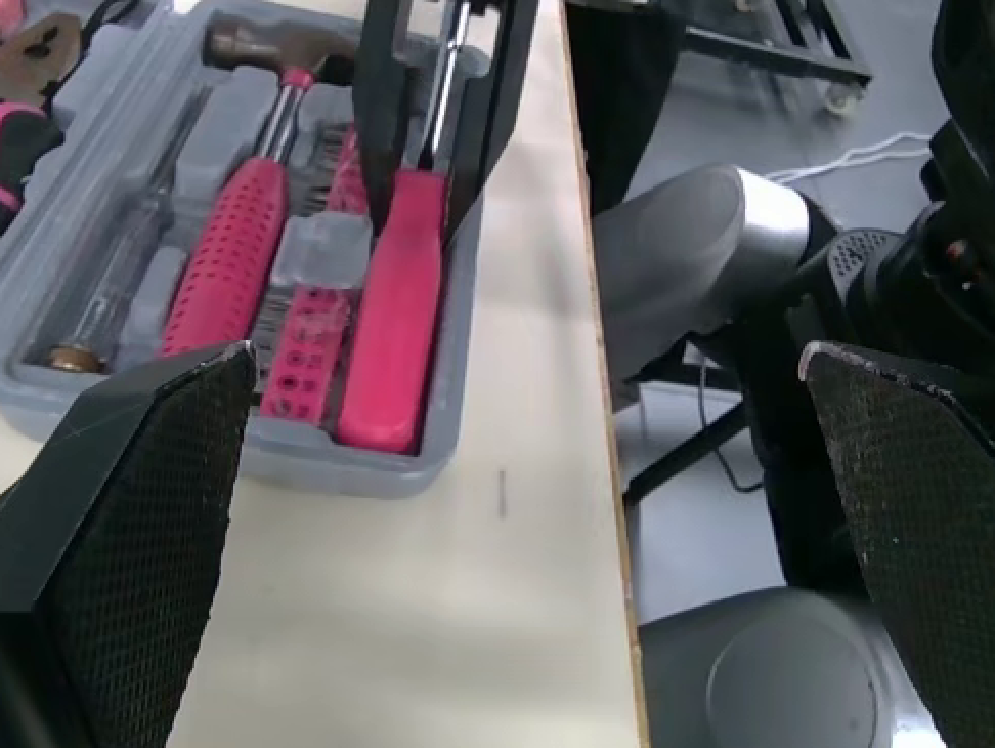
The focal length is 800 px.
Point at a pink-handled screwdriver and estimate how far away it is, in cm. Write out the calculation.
Location: (398, 308)
Edge pixels: (374, 448), (458, 4)
Size in the image = √((458 - 374)² + (448 - 4)²) = 452 px
Physical size ≈ 12.3 cm
Distance from the camera = focal length · physical size / size in the image = 800 · 12.3 / 452 = 21.8 cm
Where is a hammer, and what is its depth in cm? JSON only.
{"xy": [242, 238], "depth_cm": 23.4}
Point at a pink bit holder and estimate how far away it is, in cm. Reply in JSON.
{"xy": [304, 357], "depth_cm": 21.2}
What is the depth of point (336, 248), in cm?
23.8
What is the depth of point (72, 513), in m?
0.060
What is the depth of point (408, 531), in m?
0.198
